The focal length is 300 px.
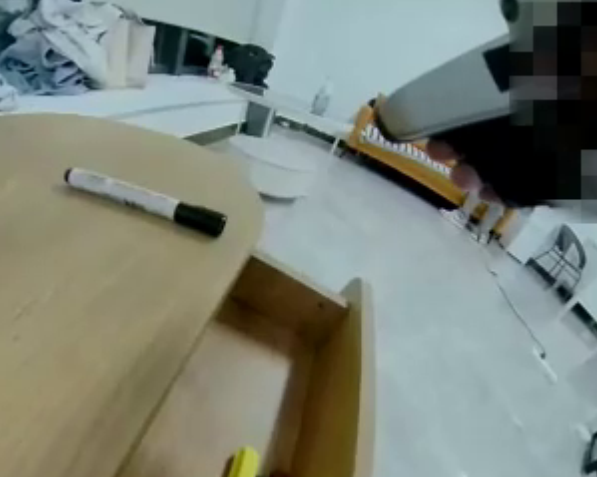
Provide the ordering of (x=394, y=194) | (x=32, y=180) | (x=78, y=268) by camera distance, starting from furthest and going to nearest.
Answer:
(x=394, y=194) → (x=32, y=180) → (x=78, y=268)

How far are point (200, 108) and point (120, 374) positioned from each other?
6.274 ft

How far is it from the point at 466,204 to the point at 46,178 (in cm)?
325.0

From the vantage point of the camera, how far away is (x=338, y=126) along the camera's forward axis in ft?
4.519

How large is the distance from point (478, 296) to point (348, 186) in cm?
115.6

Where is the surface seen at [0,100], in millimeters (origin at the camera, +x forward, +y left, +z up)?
(565, 706, 439)

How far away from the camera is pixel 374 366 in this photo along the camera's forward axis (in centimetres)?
24.0

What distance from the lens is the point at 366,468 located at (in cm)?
15.8

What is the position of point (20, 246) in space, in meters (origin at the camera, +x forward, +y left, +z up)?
(0.145, 0.172, 0.009)

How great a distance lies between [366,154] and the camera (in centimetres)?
318.0

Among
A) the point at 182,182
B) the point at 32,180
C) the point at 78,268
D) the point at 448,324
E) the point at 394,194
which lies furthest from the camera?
the point at 394,194

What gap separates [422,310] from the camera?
1335 mm

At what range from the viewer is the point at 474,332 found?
1.415 metres

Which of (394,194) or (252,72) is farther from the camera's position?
(394,194)

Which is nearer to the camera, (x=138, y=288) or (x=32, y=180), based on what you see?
(x=138, y=288)

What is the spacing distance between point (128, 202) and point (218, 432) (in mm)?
205

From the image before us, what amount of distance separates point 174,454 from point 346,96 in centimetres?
377.6

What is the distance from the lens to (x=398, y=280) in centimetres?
145.4

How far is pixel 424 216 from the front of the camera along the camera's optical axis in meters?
2.673

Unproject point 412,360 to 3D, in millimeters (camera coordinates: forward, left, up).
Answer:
(1017, -414, -393)

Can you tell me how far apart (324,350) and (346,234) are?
1334mm

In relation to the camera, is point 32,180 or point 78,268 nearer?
point 78,268

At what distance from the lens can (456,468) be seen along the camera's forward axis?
717 millimetres
